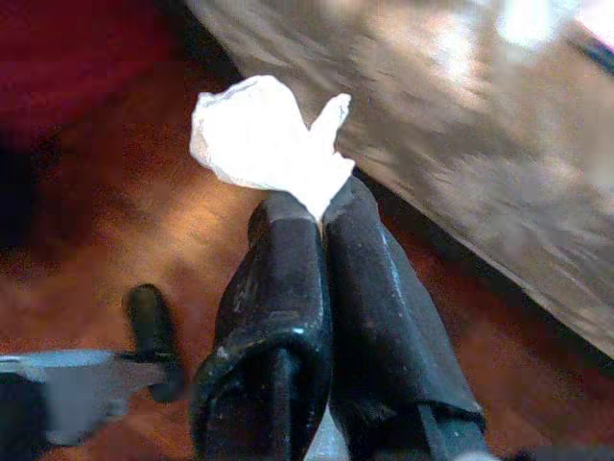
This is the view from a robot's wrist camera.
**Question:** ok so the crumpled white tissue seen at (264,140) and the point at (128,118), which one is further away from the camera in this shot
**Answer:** The point at (128,118).

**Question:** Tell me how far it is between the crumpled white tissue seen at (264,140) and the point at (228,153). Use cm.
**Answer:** Approx. 0.9 centimeters.

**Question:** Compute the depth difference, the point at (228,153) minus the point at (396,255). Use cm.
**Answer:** Approx. 2.5 centimeters.

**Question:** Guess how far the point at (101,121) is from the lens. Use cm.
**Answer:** Approx. 82.7 centimeters.

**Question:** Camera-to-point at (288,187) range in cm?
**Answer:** Approx. 8.4 centimeters.

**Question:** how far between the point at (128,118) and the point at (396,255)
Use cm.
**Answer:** Approx. 90.3 centimeters.

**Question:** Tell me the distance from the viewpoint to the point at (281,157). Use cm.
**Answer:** Approx. 8.7 centimeters.

